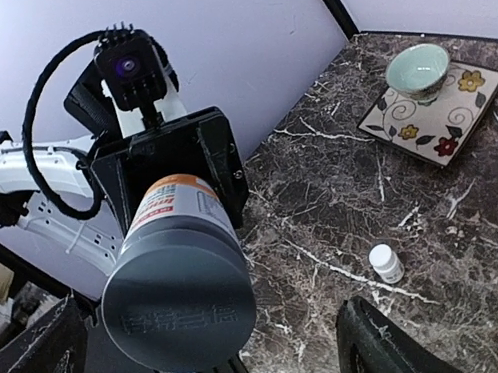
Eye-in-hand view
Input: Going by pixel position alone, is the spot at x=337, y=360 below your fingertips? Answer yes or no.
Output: yes
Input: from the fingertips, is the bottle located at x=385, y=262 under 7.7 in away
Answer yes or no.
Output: no
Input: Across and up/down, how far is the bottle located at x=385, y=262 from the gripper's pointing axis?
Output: right 7.9 in and down 7.2 in
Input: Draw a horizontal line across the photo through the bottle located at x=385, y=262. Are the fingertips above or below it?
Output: below
